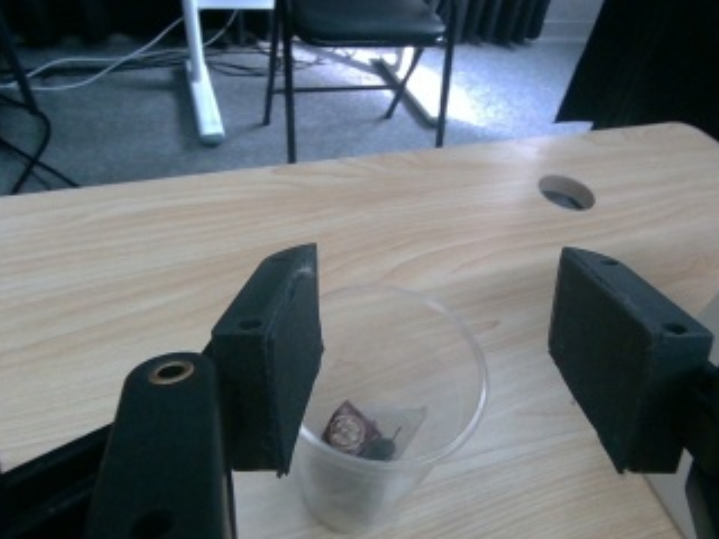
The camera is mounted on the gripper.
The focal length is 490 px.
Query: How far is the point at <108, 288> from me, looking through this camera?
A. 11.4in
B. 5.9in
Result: A
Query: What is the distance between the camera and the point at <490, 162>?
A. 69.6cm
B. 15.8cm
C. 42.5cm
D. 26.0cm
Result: C
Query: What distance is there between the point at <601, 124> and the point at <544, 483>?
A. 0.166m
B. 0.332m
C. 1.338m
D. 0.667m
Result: C
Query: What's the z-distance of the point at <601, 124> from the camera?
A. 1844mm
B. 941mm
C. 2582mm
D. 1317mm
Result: D
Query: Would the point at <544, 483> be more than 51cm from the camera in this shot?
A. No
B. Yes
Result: A
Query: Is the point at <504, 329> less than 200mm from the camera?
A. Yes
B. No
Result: B
